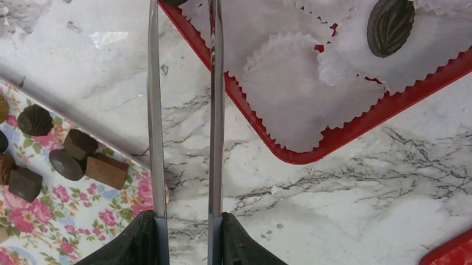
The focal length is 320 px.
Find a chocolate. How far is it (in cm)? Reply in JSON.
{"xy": [34, 118], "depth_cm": 27.6}
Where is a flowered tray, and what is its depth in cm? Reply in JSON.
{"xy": [62, 226], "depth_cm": 34.6}
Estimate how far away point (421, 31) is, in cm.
19.0
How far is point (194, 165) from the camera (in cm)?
27.9
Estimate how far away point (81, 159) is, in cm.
27.8
